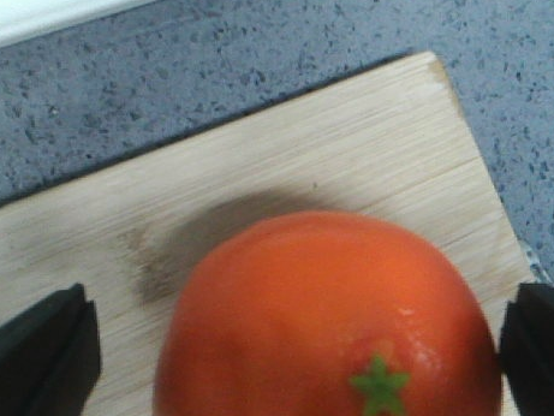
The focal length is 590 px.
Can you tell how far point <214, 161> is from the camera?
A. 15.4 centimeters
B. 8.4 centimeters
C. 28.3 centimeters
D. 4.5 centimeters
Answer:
A.
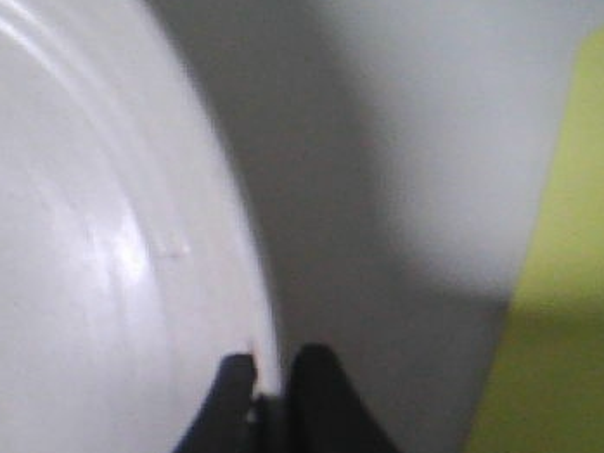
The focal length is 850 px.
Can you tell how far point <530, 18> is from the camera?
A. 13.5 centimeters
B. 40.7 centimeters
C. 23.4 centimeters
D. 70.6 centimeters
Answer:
A.
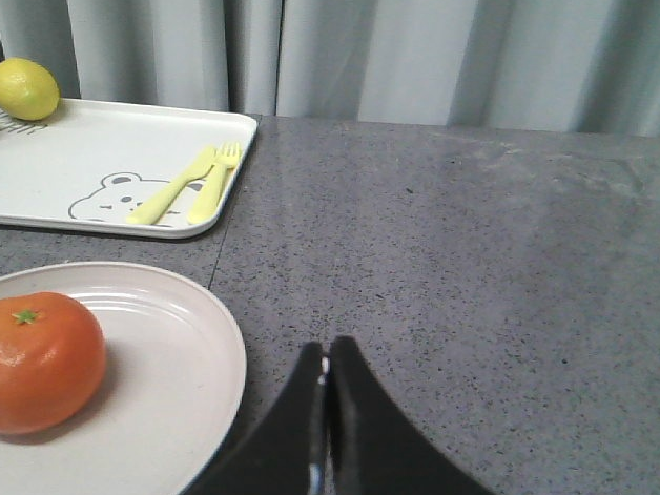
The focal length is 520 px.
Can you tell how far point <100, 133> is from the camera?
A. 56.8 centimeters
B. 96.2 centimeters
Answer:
A.
